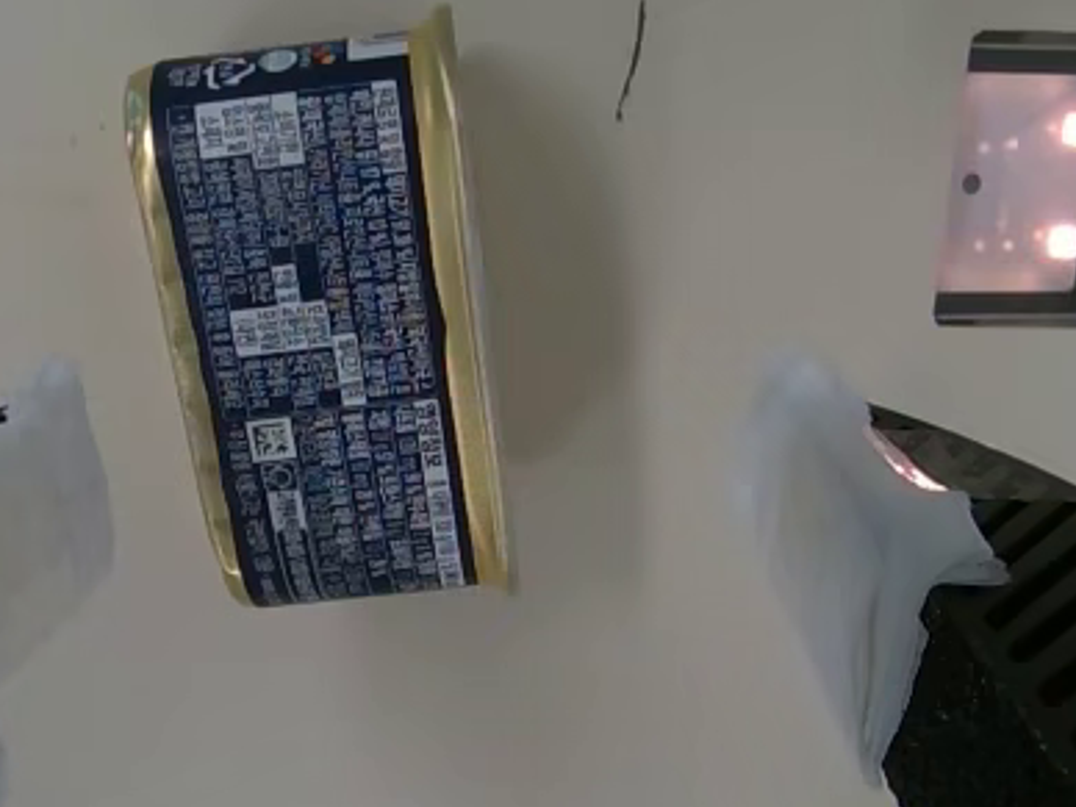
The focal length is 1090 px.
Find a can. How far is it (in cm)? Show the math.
Position in the image: (298, 165)
Edge pixels: (286, 46), (347, 597)
Apparent size = sqrt((347 - 286)^2 + (597 - 46)^2) = 554 px
Real size: about 9.0 cm
Depth = focal length * real size / apparent size = 1090 * 9.0 / 554 = 17.7 cm
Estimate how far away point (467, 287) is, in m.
0.17
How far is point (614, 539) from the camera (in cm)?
24.6
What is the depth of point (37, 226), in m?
0.21
